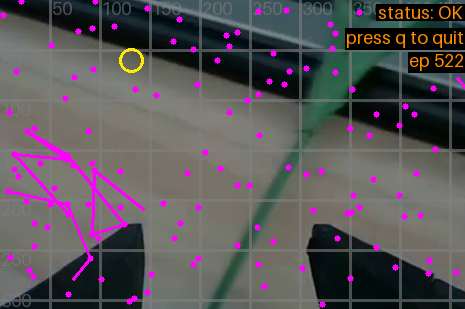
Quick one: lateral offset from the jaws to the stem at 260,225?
right: 0.8 in

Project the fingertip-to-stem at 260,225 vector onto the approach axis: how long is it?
~2.8 in

